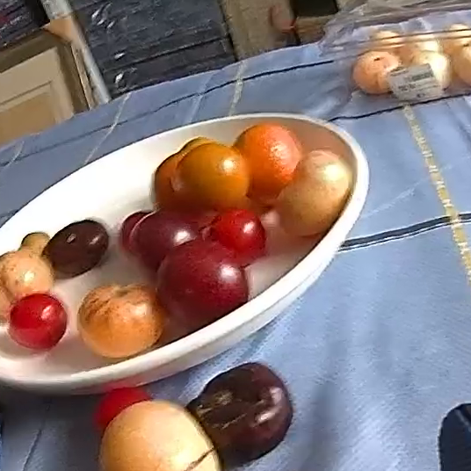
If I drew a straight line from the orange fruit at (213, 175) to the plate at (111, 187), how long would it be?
They're about 15.3 centimetres apart.
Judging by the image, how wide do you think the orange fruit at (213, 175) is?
Close to 4.0 centimetres.
